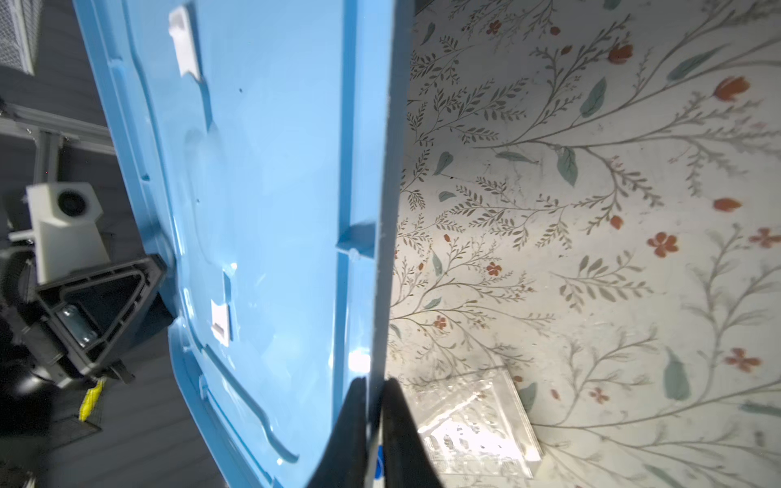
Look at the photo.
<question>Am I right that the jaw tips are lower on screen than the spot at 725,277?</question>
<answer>yes</answer>
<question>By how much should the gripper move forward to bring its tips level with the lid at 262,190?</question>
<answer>5.1cm</answer>
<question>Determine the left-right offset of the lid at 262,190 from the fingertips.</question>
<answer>left 4.6cm</answer>
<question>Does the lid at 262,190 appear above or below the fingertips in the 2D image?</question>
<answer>above</answer>
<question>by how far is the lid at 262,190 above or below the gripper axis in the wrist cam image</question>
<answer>up 5.2cm</answer>
